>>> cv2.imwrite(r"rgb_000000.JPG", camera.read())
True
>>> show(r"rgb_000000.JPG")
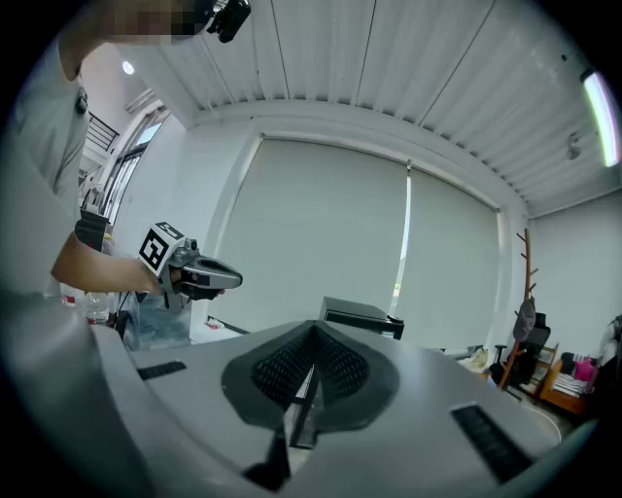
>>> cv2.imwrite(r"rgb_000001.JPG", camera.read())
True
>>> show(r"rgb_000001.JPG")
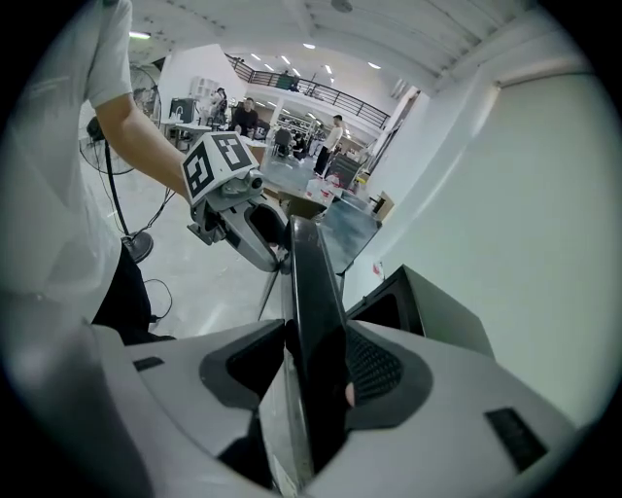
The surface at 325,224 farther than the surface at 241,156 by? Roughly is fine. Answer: 1.2 m
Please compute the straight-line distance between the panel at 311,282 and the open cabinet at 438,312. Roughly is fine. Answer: 0.2 m
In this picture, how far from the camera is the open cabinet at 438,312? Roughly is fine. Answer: 0.2 m
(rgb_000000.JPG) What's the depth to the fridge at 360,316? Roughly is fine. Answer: 0.6 m
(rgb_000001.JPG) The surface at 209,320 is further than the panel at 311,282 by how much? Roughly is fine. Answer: 0.7 m
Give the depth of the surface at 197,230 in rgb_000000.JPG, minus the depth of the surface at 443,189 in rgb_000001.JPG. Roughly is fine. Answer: 0.2 m
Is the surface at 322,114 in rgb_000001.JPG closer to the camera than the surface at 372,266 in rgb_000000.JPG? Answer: no
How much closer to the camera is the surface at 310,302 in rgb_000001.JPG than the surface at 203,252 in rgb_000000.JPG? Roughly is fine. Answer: 1.0 m
